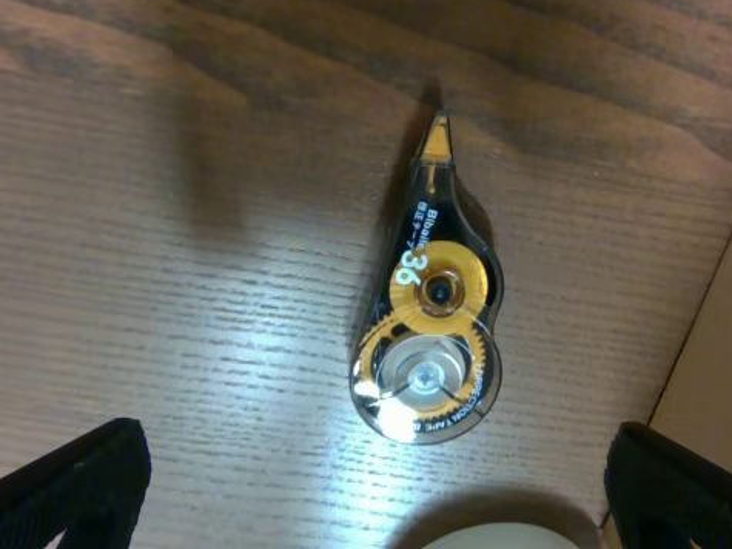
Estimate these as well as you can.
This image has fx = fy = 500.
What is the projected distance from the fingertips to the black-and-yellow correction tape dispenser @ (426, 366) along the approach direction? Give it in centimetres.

5.3 cm

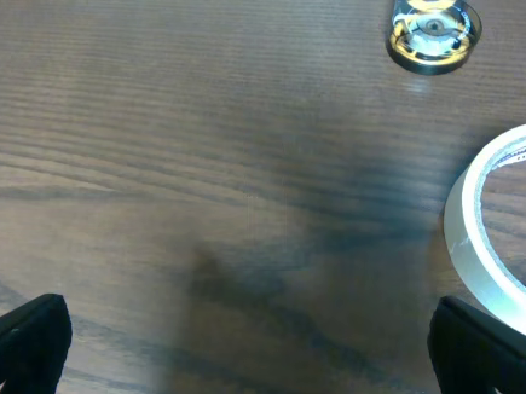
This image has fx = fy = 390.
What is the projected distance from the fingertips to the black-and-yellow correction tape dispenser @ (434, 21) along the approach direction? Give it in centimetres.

15.9 cm

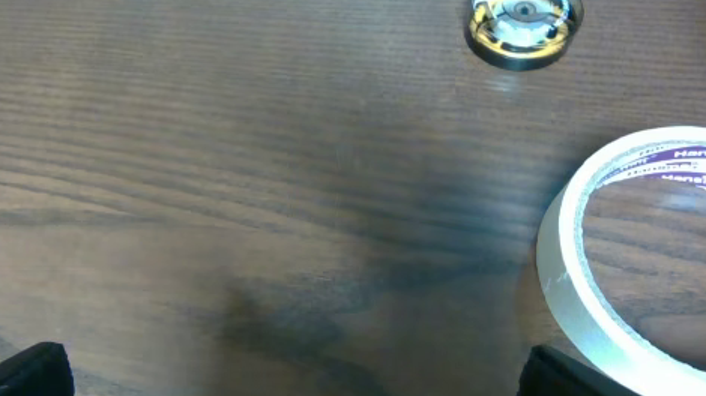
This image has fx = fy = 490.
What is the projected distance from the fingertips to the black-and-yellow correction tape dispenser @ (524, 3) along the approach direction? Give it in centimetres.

15.9 cm

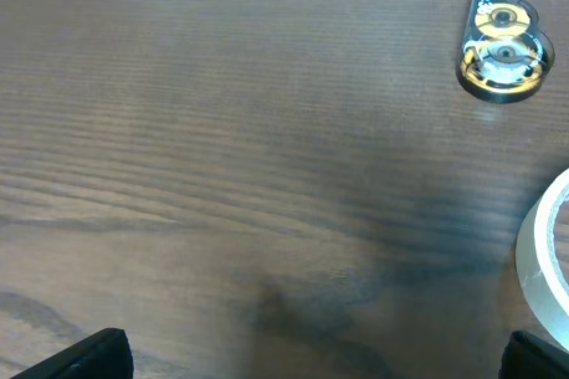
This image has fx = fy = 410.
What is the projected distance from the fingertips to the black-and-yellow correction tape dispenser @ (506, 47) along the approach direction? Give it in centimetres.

15.9 cm

